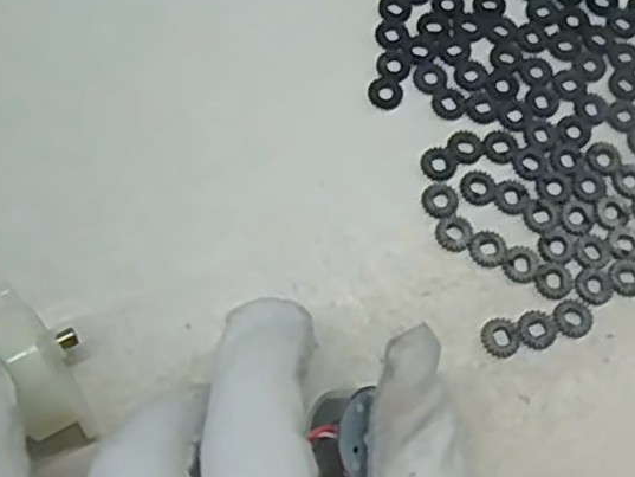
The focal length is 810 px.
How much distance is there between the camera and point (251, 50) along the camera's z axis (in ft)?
0.812

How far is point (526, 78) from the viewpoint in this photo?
25.0 cm

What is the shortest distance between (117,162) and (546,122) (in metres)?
0.129

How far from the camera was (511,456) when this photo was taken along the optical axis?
0.688 ft

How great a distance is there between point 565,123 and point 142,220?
0.427 feet

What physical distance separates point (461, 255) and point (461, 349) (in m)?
0.027

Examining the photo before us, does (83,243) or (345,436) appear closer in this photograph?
(345,436)

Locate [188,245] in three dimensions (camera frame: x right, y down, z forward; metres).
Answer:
(-0.036, 0.002, 0.228)

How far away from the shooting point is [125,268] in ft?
0.739

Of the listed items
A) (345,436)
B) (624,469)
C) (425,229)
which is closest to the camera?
(345,436)

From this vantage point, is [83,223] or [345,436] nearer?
[345,436]

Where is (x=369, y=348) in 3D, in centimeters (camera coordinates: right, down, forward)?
(1.4, 3.0, 21.9)

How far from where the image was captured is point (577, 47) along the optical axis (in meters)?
0.254

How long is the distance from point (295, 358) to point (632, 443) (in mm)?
99

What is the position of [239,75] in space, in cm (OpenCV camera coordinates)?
(-2.4, -5.0, 24.5)

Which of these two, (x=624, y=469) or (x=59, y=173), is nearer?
(x=624, y=469)

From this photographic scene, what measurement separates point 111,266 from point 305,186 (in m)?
0.059

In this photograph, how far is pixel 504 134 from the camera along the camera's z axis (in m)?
0.243

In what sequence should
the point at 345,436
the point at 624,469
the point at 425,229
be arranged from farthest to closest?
the point at 425,229 > the point at 624,469 > the point at 345,436

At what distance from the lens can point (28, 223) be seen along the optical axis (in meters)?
0.229

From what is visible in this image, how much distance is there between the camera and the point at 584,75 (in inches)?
9.91

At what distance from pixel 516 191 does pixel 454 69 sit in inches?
1.73

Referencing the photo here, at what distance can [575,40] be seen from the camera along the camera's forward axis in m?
0.256
